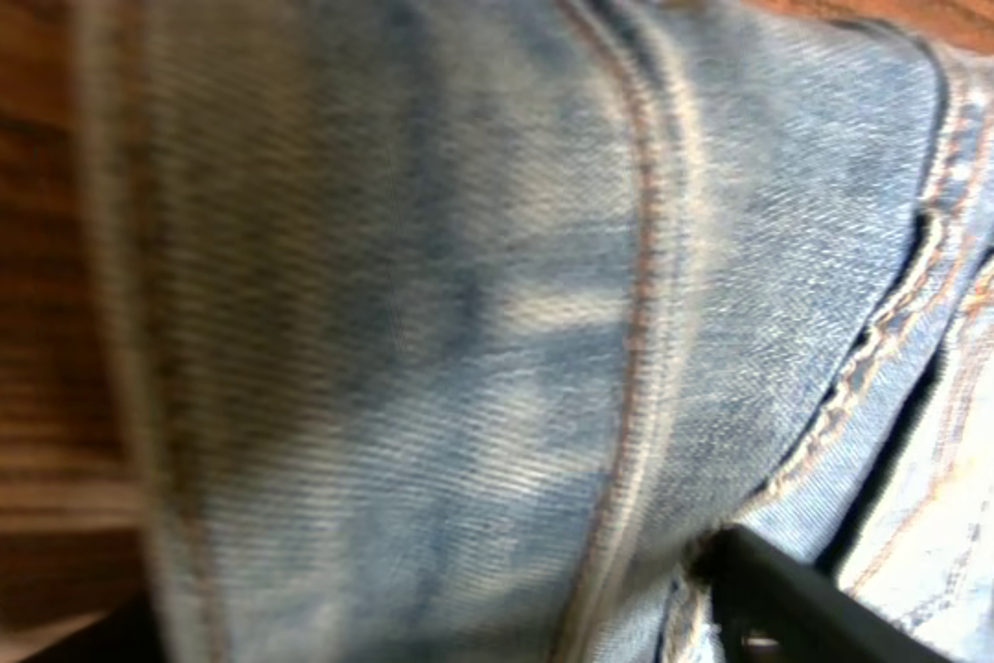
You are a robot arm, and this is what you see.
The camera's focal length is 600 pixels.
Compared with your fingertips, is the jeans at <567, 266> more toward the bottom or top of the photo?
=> top
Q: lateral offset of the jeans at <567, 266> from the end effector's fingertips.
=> 0.9 cm to the right
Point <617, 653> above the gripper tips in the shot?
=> no
